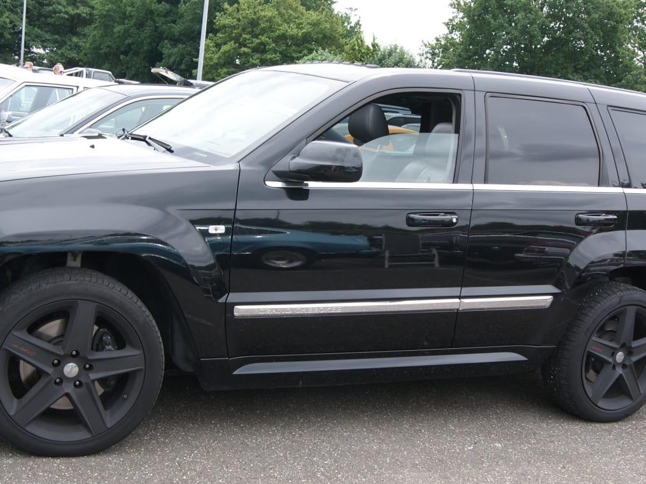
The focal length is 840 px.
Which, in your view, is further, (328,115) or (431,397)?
(431,397)

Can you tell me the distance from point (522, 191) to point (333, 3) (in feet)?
231

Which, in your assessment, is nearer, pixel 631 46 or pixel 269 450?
pixel 269 450

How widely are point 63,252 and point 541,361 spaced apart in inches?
98.4

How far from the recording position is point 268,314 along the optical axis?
3652mm

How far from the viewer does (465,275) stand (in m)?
4.02

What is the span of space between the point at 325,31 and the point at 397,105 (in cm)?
5261

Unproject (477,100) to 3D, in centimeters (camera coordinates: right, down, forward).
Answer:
(76, -69, 421)

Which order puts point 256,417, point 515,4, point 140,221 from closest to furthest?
point 140,221 < point 256,417 < point 515,4

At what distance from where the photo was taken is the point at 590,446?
14.0ft

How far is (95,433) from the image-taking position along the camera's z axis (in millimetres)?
3417

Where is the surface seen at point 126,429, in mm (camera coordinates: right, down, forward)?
(-825, 790, 3495)

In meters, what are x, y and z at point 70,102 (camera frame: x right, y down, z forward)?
(-2.23, -1.23, 7.34)

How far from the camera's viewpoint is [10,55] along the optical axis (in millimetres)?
70444

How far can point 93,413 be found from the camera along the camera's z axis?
11.2 ft

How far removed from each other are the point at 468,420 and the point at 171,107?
7.76ft

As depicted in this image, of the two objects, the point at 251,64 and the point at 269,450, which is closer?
the point at 269,450

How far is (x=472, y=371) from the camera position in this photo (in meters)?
4.24

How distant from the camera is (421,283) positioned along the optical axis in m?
3.93

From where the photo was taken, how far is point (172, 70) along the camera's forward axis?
2578 inches

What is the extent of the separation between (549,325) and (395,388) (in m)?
0.97

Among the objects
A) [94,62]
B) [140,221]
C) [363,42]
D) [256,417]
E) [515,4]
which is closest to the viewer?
[140,221]

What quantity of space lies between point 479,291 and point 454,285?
144 mm
